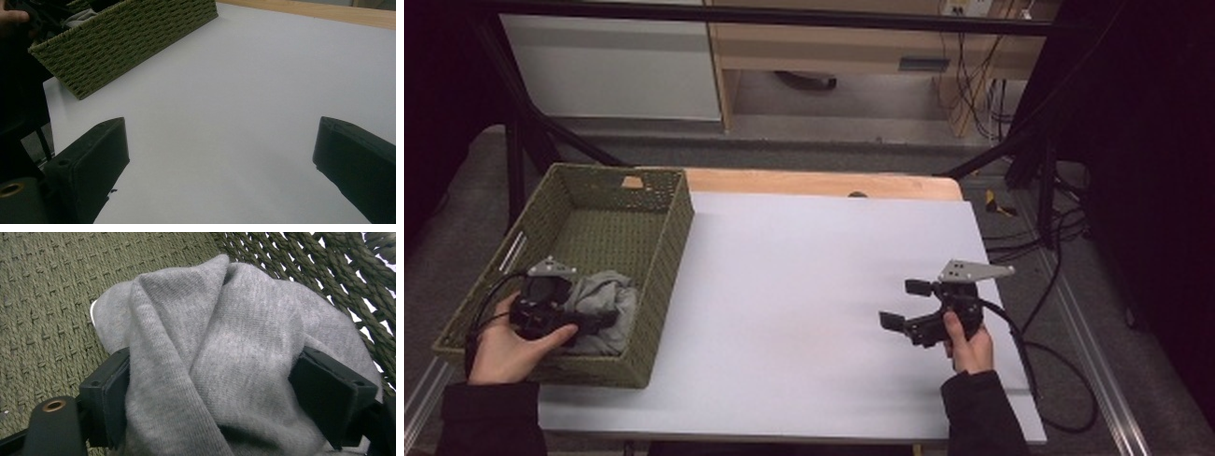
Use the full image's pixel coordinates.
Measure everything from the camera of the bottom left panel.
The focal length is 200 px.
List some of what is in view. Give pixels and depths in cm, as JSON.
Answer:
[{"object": "grey cloth", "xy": [233, 348], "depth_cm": 8.0}]

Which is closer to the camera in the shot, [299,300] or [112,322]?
[299,300]

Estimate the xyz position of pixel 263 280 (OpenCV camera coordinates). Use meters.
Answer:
(0.029, -0.028, 0.089)

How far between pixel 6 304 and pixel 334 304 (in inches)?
10.17

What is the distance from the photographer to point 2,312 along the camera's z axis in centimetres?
18.0

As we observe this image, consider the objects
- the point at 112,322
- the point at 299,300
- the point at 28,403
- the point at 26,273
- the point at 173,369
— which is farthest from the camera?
the point at 26,273

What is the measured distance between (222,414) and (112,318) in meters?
0.099

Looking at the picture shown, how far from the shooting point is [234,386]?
7.5 centimetres

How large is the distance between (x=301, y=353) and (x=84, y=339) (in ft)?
0.560

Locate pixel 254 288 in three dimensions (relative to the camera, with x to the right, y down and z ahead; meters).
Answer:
(0.024, -0.024, 0.087)

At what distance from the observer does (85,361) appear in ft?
0.557

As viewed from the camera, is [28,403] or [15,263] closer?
[28,403]

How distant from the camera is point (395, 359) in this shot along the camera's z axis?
0.097 metres

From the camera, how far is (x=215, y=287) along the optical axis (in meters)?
0.086

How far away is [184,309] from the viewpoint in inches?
3.31

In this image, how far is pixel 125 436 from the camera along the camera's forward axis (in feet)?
0.253

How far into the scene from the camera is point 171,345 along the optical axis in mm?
76

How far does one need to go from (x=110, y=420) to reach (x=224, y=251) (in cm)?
19.7
